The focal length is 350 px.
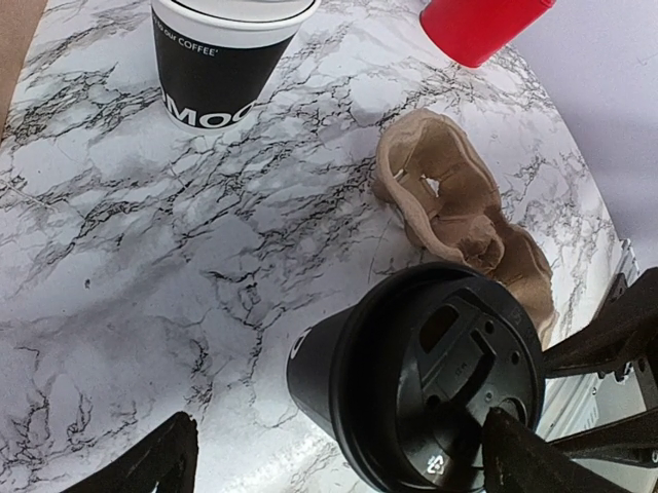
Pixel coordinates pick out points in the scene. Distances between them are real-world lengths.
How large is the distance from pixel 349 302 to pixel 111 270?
15.0cm

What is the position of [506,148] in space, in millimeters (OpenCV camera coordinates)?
(197, -121, 355)

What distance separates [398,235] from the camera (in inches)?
10.12

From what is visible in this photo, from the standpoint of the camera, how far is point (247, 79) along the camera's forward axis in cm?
16.2

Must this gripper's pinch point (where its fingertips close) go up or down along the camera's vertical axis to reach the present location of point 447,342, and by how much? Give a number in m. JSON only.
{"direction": "up", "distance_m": 0.027}

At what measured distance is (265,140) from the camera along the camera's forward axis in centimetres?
23.1

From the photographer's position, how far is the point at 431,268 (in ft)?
0.371

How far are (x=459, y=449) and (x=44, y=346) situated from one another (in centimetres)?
20.7

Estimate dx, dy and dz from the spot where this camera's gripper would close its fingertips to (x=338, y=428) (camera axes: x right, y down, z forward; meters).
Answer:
(0.000, -0.005, -0.006)

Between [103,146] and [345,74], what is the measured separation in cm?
20.6

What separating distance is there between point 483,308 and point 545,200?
342 millimetres

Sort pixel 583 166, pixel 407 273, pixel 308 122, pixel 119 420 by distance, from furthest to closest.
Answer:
pixel 583 166 → pixel 308 122 → pixel 119 420 → pixel 407 273

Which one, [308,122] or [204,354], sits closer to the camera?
[204,354]

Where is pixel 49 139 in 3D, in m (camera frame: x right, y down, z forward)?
(-0.187, -0.075, 0.166)

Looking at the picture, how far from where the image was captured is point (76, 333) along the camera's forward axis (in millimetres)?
153

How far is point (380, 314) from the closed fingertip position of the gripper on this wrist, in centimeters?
3.8

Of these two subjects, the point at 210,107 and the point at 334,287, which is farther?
the point at 334,287

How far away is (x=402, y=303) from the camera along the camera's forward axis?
0.102 m

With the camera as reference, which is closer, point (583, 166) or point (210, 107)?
point (210, 107)

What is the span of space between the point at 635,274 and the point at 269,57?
68.6cm

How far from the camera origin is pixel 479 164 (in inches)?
10.05

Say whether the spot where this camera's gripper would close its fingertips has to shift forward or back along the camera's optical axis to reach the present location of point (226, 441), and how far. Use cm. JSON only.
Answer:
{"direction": "forward", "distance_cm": 8.0}

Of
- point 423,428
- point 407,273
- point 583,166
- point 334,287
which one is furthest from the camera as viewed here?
point 583,166

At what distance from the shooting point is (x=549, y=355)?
130 mm

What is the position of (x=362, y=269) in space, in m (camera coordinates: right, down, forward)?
(0.019, 0.011, 0.237)

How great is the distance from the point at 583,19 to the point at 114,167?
0.697m

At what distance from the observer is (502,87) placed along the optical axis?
0.395m
